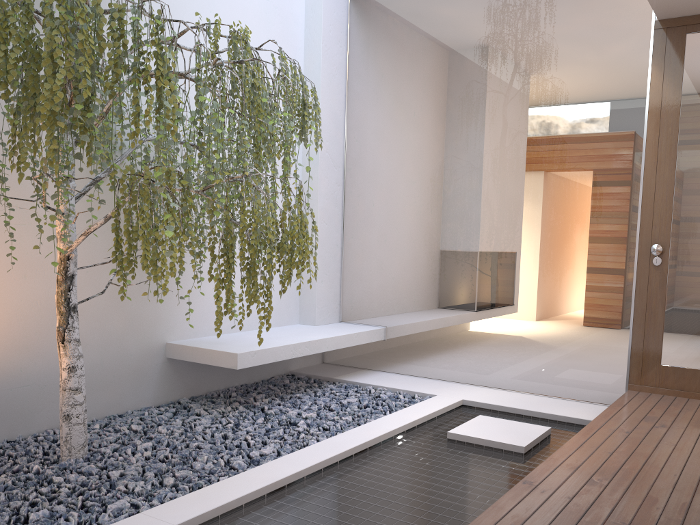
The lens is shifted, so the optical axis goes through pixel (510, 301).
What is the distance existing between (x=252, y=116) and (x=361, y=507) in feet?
6.56

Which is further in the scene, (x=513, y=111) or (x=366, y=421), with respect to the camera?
(x=513, y=111)

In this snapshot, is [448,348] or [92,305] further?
[448,348]

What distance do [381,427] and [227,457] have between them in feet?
2.73

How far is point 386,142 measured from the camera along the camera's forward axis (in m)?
4.74

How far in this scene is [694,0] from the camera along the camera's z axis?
3.44m

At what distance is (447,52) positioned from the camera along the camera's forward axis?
4444mm

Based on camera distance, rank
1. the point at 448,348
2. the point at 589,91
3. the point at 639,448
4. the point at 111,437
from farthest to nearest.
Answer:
the point at 448,348 > the point at 589,91 > the point at 111,437 > the point at 639,448

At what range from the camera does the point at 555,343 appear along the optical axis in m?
4.21

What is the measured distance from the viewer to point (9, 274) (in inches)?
119

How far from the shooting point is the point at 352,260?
4.97 meters

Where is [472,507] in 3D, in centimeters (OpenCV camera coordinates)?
(-15, 90, 252)

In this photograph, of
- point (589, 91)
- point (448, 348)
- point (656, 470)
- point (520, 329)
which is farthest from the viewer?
point (448, 348)

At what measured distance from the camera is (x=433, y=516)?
2.43 m

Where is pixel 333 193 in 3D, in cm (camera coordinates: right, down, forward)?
(-153, -91, 486)

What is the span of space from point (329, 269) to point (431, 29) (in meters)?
2.10

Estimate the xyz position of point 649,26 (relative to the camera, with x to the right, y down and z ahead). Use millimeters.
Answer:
(874, -1811, 3784)

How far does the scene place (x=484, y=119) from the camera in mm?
4343

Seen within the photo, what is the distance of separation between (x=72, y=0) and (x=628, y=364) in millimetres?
3394

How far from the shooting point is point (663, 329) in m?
3.87

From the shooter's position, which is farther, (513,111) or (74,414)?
(513,111)

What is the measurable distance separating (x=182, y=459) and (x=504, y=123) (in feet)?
9.76

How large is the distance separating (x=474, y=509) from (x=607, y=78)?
9.58 feet
